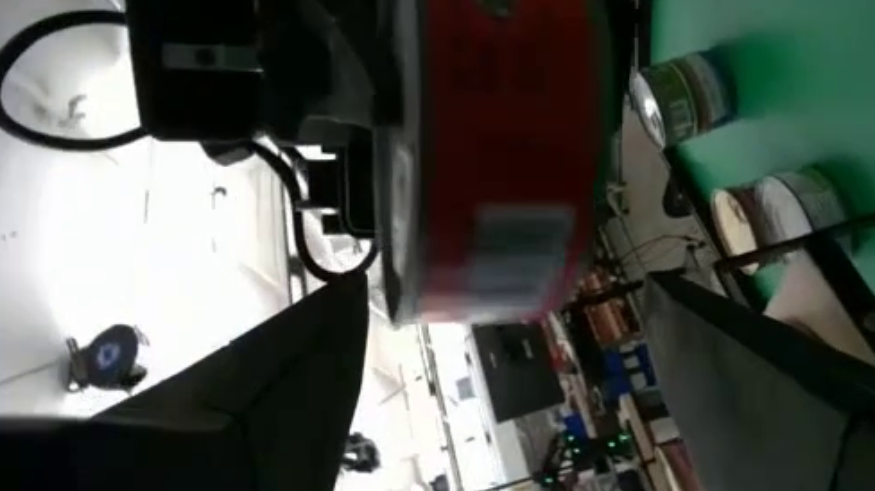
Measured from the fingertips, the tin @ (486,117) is 3.7 centimetres away.
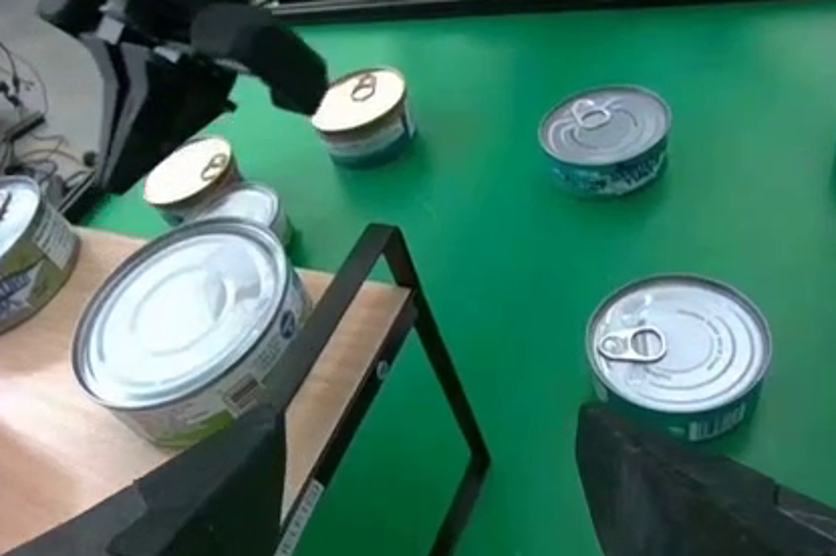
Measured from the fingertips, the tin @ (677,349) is 25.4 centimetres away.
